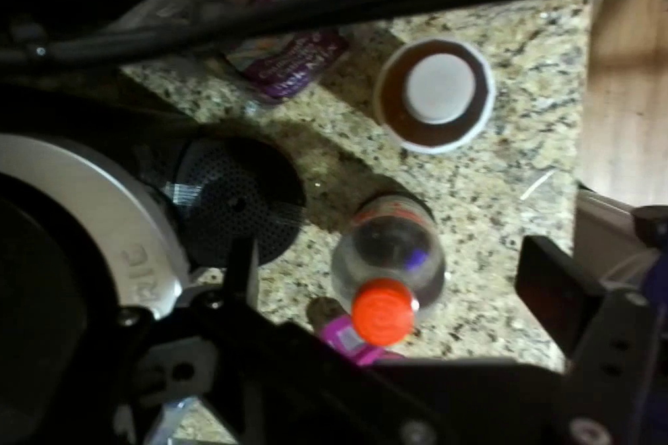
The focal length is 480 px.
If a label said the lid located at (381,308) is shorter than the likely coffee pod, would the label be inaccurate?

no

If detections are sorted by top-left-origin y in descending order, which comes first, the lid or the likely coffee pod?

the lid

Is the arm more likely to bump nearby things while moving the likely coffee pod than while moving the lid?

yes

If y grows downward from the top of the photo, does the likely coffee pod have a smaller y than the lid?

yes

